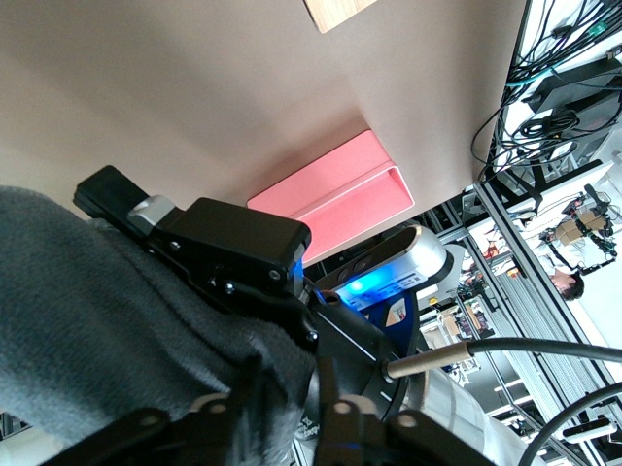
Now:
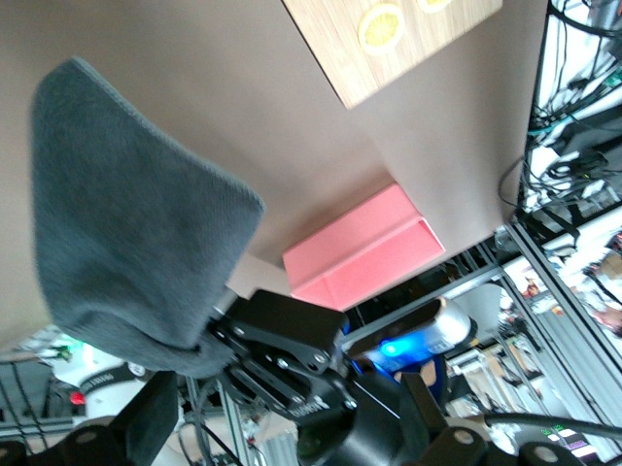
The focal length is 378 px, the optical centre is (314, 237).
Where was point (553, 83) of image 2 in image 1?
[538, 29]
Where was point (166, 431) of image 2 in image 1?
on the gripper
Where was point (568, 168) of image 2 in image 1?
[540, 126]
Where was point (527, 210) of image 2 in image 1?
[496, 169]
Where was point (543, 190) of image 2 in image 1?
[514, 149]
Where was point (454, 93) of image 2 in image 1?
[437, 28]
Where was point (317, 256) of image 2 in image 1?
[284, 204]
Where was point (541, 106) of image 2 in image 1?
[523, 55]
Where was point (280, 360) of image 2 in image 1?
[227, 285]
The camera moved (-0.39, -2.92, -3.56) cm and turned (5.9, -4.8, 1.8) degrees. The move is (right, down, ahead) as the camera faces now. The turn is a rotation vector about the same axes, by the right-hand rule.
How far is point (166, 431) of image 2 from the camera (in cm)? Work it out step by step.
In image 1: it moves with the camera, so can't triangulate
Depth ≈ 13.9 cm
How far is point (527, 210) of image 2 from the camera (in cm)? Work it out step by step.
In image 1: (496, 169)
Lens distortion: small
Corrected for the turn = (496, 169) rotated by (-5.9, 4.8, -1.8) degrees = (532, 200)
Shift in y = 200 - 210 = -10 px
Pixels from centre = 200 - 237 = -37 px
Depth = (focal length · move down - pixels from centre · move ahead) / shift = (378 · (-2.92) - (-37) · (-3.56)) / (-10) = (-1103.76 - 131.72) / (-10) = -1235.48 / (-10) = 123.5 cm
